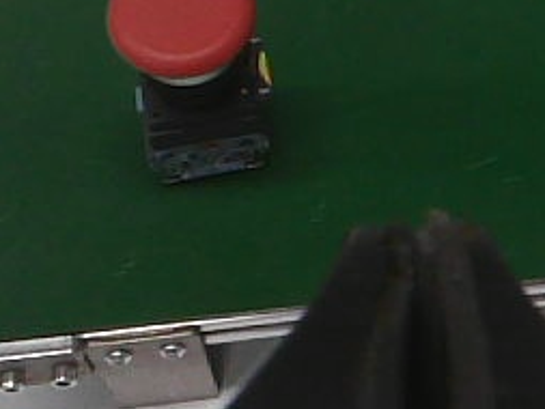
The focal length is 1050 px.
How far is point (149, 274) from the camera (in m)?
0.31
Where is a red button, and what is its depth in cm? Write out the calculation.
Pixel: (179, 16)
Edge pixels: (108, 17), (255, 17)
Apparent size = 255 - 108 = 147 px
Physical size: about 3.9 cm
Depth = focal length * physical size / apparent size = 1050 * 3.9 / 147 = 27.9 cm
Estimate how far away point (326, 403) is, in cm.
8.0
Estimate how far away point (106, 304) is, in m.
0.31
